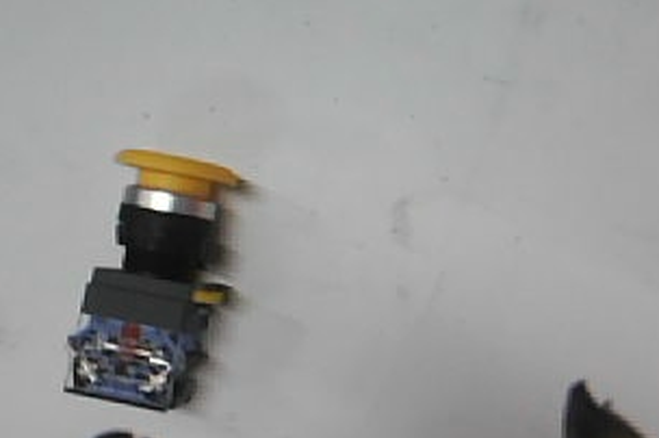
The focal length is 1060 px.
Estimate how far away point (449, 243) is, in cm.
33.8
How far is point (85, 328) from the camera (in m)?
0.316
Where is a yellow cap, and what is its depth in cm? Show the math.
Pixel: (187, 176)
Edges: (118, 162), (233, 186)
Span in the image = sqrt((233 - 118)**2 + (186 - 162)**2) = 117 px
True span ~ 3.7 cm
Depth = focal length * true span / span in the image = 1060 * 3.7 / 117 = 33.5 cm
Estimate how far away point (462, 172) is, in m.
0.340
